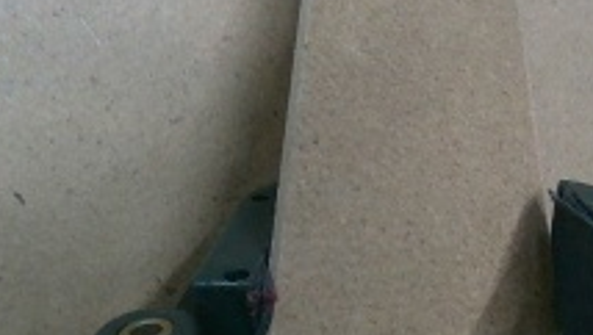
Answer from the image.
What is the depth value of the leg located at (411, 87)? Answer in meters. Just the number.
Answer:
0.104
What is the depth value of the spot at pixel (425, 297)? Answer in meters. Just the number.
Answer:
0.085
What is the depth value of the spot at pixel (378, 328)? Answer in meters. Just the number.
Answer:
0.082
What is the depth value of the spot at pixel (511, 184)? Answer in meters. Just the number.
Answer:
0.097
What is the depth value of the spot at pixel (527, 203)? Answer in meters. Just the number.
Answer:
0.095
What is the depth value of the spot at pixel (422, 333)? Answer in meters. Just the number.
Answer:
0.083
